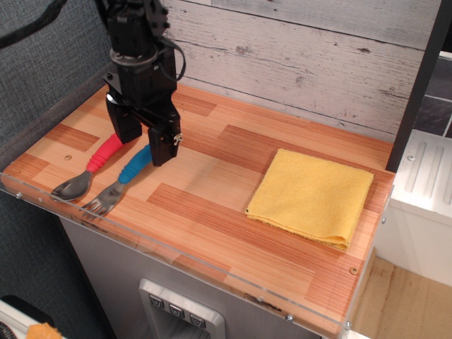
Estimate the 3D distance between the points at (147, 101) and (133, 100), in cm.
1.3
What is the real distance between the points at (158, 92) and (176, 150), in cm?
6.1
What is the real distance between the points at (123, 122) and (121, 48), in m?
0.097
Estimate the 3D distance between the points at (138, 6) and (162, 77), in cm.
6.4
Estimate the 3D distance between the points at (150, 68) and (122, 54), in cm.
2.6
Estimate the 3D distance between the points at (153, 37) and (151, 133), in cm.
8.5
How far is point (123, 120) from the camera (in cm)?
43.6
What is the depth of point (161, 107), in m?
0.384
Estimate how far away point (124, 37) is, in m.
0.349
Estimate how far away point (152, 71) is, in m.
0.378
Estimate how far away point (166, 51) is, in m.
0.378
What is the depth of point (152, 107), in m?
0.384
